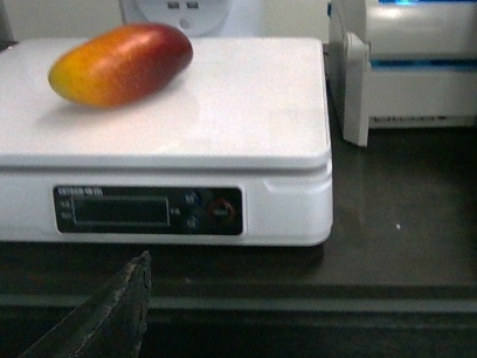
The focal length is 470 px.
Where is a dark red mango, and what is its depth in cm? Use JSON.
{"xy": [123, 64], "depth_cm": 35.8}
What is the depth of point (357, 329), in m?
0.360
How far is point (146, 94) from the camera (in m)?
0.384
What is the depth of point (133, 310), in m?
0.092
